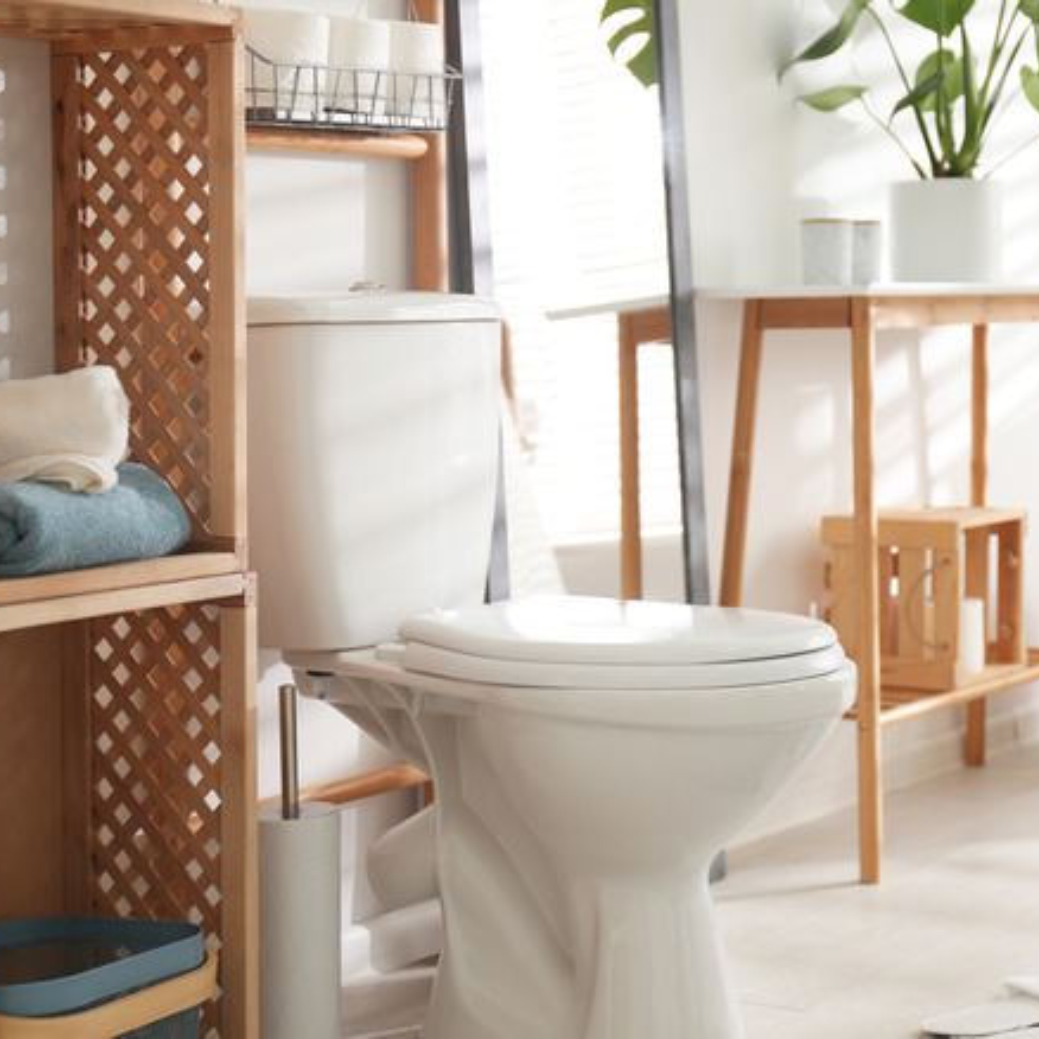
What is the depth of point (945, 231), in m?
3.121
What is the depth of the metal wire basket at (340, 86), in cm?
219.5
